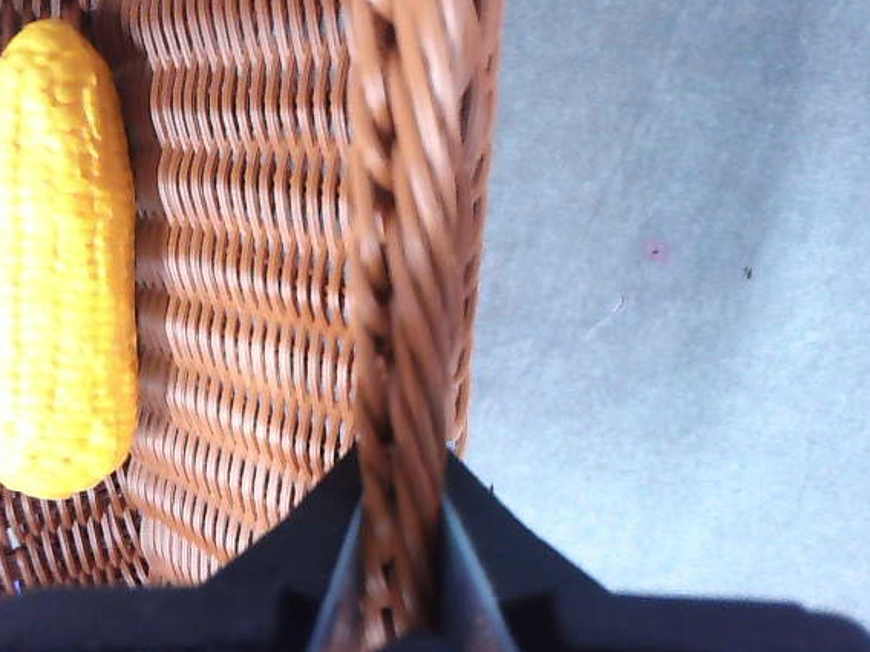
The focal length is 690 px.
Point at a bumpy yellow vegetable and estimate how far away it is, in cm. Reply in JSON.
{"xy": [55, 260], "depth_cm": 20.5}
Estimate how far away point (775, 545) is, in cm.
29.9
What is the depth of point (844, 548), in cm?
29.2
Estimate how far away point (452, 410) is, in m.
0.120
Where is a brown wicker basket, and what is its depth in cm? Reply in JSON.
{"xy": [405, 189], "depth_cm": 9.8}
